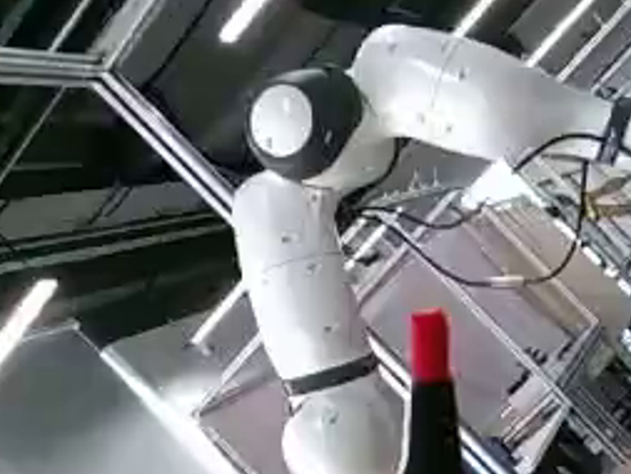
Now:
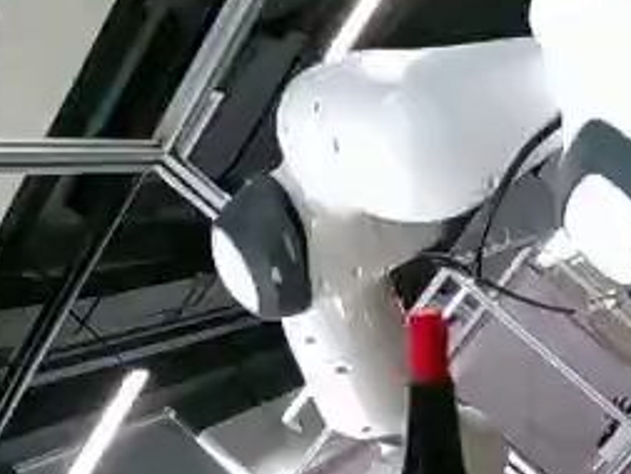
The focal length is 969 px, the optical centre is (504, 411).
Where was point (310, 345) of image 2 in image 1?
[260, 292]
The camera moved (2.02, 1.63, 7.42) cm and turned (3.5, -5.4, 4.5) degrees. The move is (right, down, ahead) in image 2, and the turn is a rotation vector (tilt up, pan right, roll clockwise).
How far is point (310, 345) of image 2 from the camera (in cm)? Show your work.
In image 1: (260, 292)
Lens distortion: small
Corrected for the turn = (260, 292) rotated by (-3.5, 5.4, -4.5) degrees = (350, 369)
Parallax in x = 350 - 310 = 40 px
Pixels from centre = 350 - 504 = -154 px
Depth = (focal length * move right - pixels from centre * move ahead) / parallax = (969 * 2.02 - (-154) * 7.42) / 40 = (1957.38 - (-1142.68)) / 40 = 3100.06 / 40 = 77.5 cm
